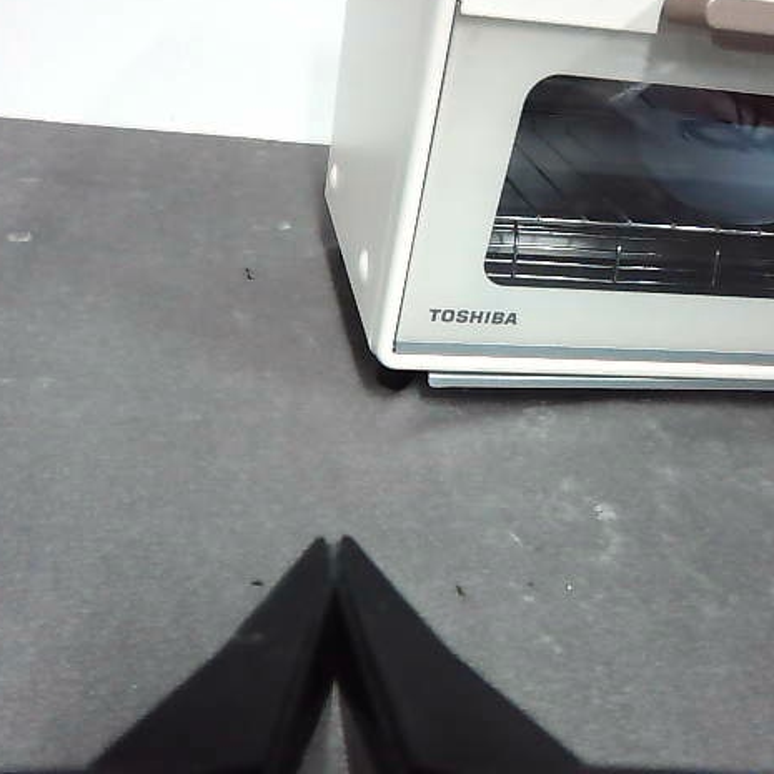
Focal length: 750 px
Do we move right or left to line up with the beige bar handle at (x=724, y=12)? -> Right.
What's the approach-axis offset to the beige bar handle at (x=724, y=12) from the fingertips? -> 0.172 m.
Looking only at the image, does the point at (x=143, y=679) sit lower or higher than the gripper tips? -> Lower.
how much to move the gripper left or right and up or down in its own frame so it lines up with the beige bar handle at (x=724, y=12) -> Right by 0.128 m; up by 0.096 m.
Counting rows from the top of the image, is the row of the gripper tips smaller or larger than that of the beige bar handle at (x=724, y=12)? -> Larger.
